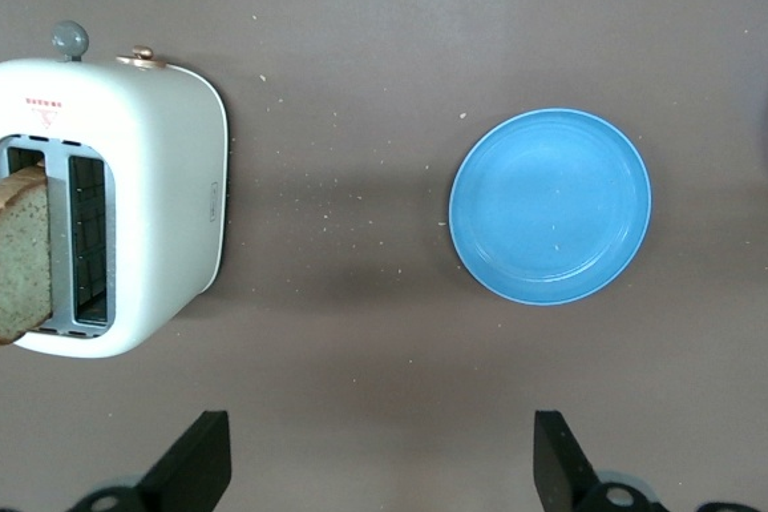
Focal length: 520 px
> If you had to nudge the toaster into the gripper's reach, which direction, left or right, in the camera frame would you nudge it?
right
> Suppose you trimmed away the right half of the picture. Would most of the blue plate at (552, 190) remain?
no
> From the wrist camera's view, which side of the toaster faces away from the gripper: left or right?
left
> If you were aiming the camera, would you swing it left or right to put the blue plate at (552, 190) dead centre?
right
